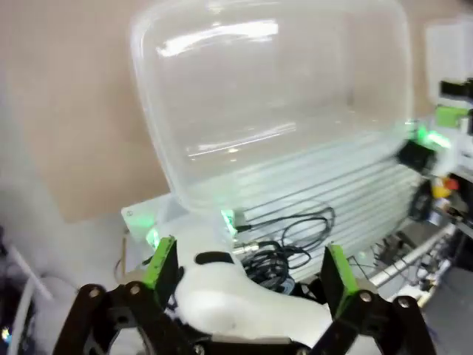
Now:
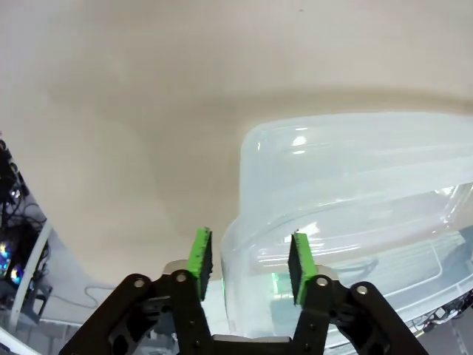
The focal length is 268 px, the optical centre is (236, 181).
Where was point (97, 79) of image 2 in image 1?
[72, 33]
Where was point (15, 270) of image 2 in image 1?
[5, 330]
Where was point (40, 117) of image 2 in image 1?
[35, 63]
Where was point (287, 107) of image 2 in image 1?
[175, 30]
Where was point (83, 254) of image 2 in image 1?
[55, 183]
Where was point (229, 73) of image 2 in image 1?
[140, 18]
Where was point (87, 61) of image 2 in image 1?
[67, 24]
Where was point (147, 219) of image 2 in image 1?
[101, 128]
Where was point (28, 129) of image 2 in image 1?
[26, 72]
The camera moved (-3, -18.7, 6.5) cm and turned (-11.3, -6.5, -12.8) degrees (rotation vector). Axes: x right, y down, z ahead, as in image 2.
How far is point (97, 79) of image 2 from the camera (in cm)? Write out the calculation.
Match in image 1: (72, 33)
Lens distortion: too large to triangulate
Estimated depth ~ 14.6 cm
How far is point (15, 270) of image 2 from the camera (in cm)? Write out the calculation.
Match in image 1: (5, 330)
Lens distortion: too large to triangulate
Estimated depth ~ 114.8 cm
